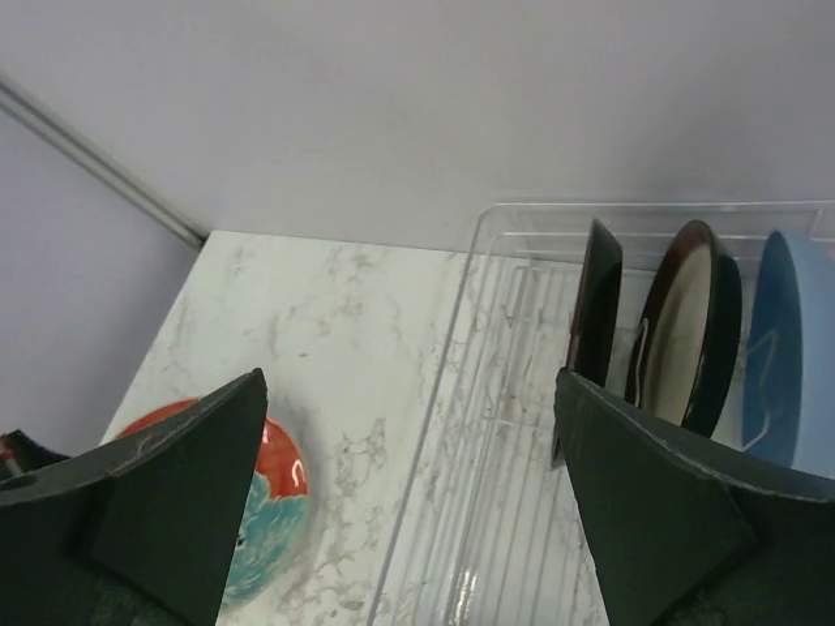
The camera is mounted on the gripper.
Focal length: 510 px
Suppose a toy car drives from the dark-red-rimmed cream round plate at x=702, y=357 straight to the photo's right side. Does it have to cross the middle of the photo? no
Cutting the print down the middle and keeping only the right piece, would you still have most of the dark-red-rimmed cream round plate at x=702, y=357? yes
